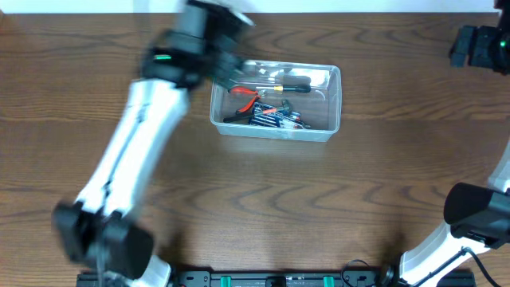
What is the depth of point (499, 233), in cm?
48.5
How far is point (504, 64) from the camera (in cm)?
57.3
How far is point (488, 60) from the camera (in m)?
0.597
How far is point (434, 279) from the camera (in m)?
0.631
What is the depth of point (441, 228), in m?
0.573
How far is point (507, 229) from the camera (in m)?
0.480
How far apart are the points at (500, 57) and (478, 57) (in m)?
0.038
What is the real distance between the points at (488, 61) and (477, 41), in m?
0.037
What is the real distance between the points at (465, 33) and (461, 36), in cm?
0.7
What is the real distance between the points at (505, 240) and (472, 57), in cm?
29.4
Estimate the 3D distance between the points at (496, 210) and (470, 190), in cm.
5.3
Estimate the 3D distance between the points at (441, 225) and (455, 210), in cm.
8.5
